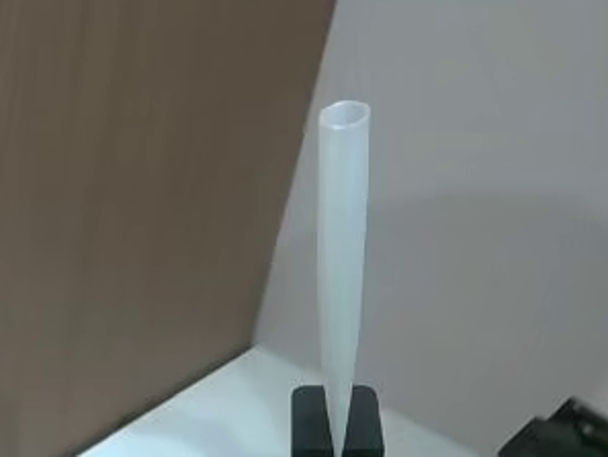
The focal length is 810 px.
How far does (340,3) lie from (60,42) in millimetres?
329

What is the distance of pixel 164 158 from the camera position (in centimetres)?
58.2

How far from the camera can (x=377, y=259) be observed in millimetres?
759

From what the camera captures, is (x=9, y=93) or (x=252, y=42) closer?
(x=9, y=93)

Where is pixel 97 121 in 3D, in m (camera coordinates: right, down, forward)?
(-0.129, -0.066, 0.504)

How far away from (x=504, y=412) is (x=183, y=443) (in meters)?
0.293

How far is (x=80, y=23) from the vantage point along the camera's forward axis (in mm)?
457

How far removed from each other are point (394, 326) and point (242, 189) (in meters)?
0.199

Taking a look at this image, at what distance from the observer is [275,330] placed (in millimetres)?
835

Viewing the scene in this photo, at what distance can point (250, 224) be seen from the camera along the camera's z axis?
74.3cm

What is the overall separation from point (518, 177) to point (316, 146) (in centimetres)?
19.2

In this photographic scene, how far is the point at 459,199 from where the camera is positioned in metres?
0.709

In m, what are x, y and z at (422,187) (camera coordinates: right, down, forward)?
(0.106, -0.036, 0.721)

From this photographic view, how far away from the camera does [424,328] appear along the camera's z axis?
29.70 inches

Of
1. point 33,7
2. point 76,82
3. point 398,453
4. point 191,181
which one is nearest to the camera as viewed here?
point 33,7

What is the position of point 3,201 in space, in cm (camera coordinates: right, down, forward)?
(-17.1, -1.5, 45.7)

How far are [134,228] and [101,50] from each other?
147 mm

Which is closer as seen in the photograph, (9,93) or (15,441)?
(9,93)

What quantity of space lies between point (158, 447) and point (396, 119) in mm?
346

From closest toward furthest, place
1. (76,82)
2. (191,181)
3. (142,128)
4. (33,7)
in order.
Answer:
(33,7)
(76,82)
(142,128)
(191,181)

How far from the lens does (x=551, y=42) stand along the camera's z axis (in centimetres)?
64.1

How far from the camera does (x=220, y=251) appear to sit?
2.340ft

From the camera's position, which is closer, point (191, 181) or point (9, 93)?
point (9, 93)
